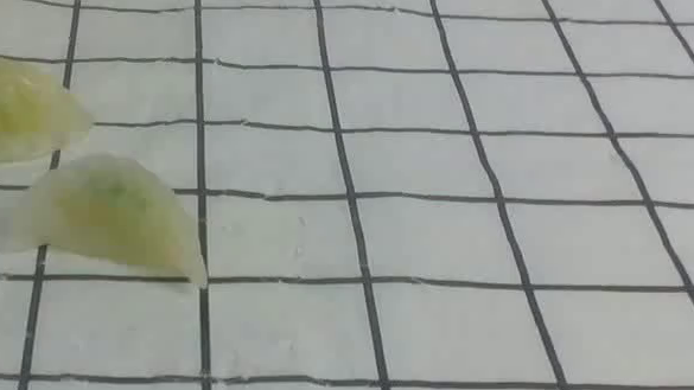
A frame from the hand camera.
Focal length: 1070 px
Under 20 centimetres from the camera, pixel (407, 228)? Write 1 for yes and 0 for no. 0
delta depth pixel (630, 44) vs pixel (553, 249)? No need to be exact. 10 centimetres.
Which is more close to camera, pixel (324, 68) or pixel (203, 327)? Pixel (203, 327).
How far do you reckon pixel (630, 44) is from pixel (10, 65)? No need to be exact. 24 centimetres.
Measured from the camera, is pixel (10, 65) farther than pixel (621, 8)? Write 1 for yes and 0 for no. 0
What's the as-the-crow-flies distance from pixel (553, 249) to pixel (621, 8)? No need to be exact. 16 centimetres.
